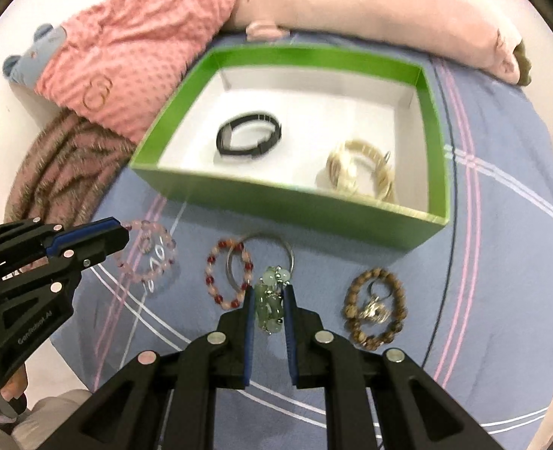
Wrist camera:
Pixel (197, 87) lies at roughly 0.252 meters from the camera.
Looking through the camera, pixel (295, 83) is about 0.277 meters away.
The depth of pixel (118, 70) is 0.234 meters.
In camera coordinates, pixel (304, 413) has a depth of 0.155 meters.
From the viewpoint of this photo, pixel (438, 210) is 0.142 meters away.
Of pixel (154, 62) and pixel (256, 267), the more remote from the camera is pixel (154, 62).
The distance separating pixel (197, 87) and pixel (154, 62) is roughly 0.143 meters.
